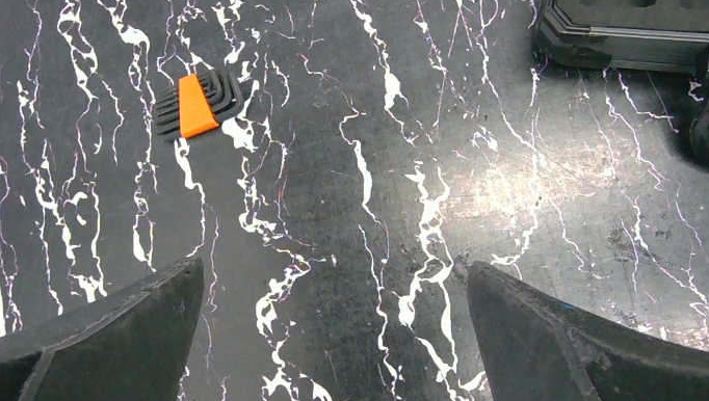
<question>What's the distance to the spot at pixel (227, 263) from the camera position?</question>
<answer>348 mm</answer>
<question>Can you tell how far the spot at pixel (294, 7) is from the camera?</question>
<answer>368 mm</answer>
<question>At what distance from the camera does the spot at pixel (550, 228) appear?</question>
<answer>304 mm</answer>
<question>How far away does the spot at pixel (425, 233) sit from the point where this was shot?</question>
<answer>320 mm</answer>
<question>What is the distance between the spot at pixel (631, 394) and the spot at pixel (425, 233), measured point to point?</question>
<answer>253 mm</answer>
